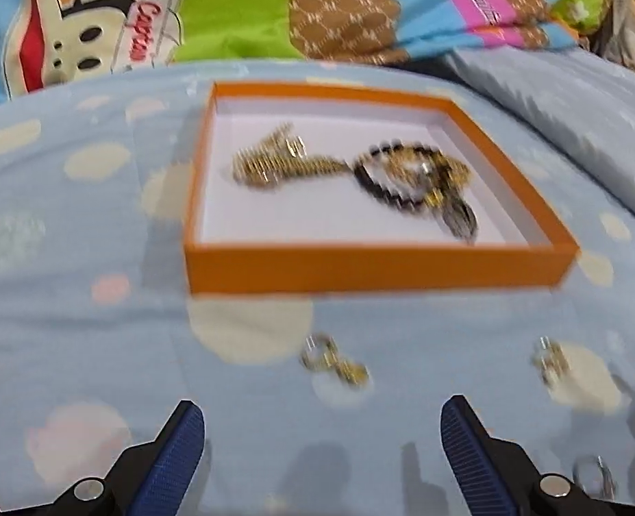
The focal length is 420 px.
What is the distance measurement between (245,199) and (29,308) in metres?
0.137

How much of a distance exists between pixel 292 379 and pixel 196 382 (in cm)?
3.9

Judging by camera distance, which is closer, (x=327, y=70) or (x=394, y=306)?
(x=394, y=306)

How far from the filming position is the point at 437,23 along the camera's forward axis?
51.6cm

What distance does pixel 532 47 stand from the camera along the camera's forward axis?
614 mm

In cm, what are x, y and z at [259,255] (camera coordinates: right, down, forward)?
(-2.4, -0.1, 17.5)

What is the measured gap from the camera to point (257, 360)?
0.553ft

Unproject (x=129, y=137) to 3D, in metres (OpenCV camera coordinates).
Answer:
(-0.144, -0.095, 0.292)

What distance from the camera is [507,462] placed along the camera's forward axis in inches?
3.07

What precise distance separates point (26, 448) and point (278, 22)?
1.623 feet

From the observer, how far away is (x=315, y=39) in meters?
0.465

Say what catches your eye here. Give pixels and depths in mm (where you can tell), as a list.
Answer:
- orange box (375,265): 187 mm
- blue spotted bedspread (46,327): 164 mm
- black bead bracelet (388,174)
- silver ring (594,474)
- gold earring (335,362): 171 mm

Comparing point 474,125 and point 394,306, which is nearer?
point 394,306

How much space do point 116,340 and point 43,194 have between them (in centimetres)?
14.0

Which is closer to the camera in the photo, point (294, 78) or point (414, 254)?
point (414, 254)

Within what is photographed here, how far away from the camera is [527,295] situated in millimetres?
215

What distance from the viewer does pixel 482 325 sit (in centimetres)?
19.6

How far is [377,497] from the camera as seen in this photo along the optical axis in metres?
0.130
